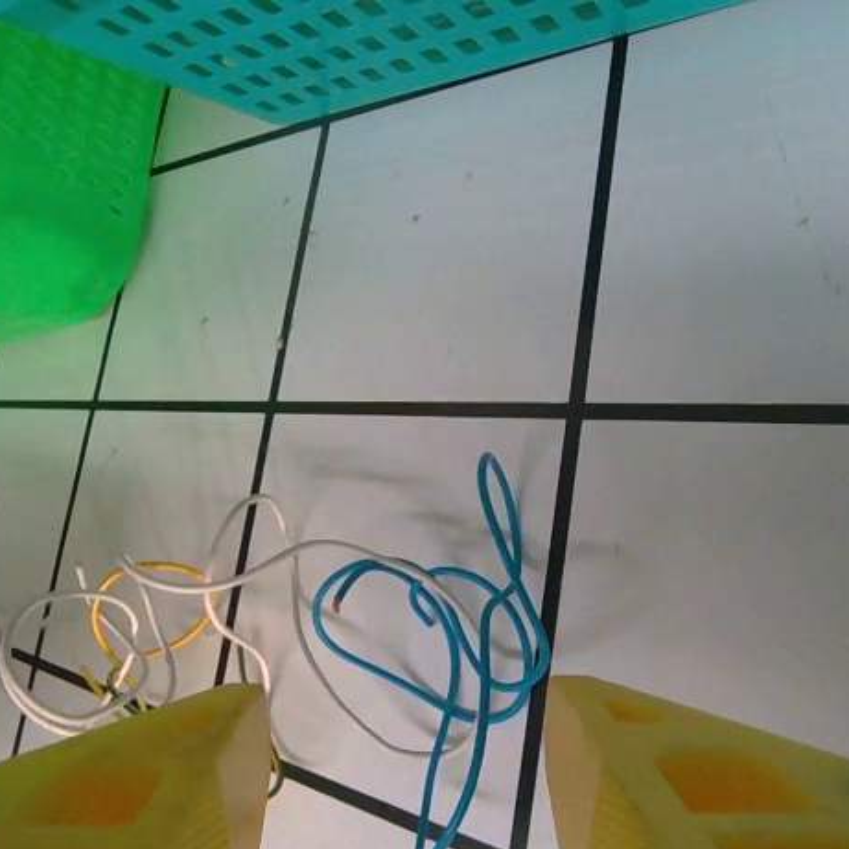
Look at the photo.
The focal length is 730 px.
Query: gripper left of the blue basket at [280, 59]?
Result: nope
Query: Gripper should approach the blue basket at [280, 59]. Up or down in the image?
Result: up
